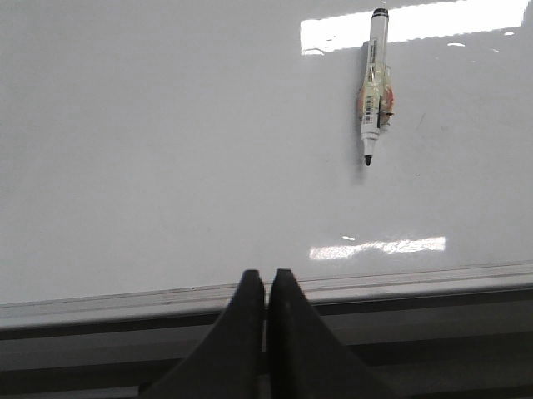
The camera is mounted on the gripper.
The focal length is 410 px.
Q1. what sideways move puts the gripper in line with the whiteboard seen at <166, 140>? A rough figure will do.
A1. 3 inches to the left

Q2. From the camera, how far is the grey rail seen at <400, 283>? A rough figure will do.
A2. about 13 inches

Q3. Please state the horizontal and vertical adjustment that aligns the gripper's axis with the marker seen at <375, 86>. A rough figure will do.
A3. 4 inches to the right, 1 inch up

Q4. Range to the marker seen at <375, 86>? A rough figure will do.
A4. about 13 inches

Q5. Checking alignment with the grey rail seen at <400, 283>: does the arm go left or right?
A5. right

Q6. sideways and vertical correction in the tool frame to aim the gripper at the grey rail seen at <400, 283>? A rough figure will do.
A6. 4 inches to the right, 4 inches down

